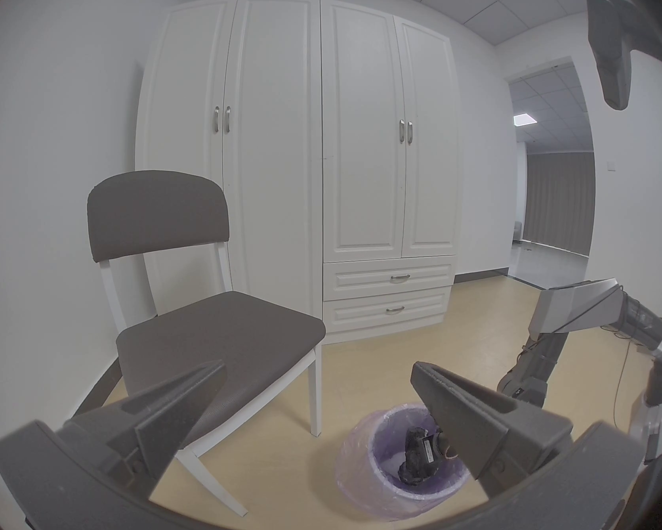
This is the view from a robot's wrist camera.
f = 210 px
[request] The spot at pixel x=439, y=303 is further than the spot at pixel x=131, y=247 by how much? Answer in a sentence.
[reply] That's about 81.1 centimetres.
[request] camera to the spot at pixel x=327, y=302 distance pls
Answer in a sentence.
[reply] The depth is 96.2 centimetres.
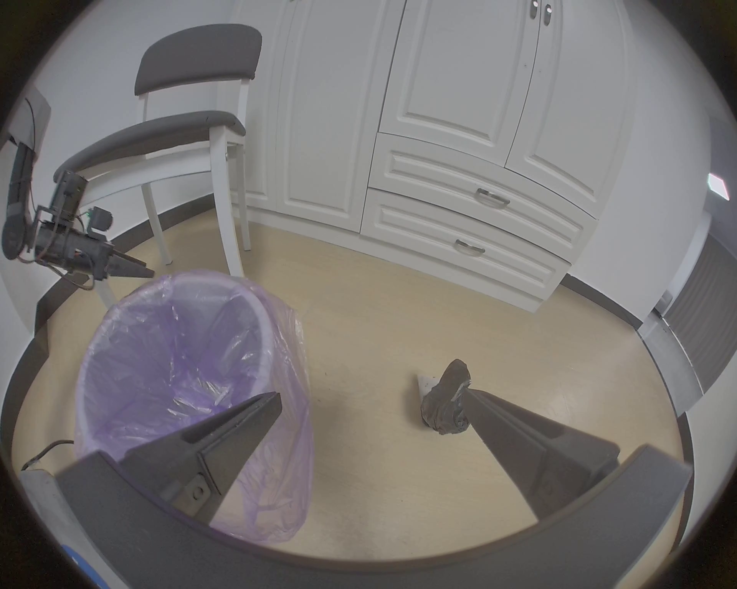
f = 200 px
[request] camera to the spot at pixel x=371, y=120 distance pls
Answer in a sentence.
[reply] The depth is 49.6 centimetres.
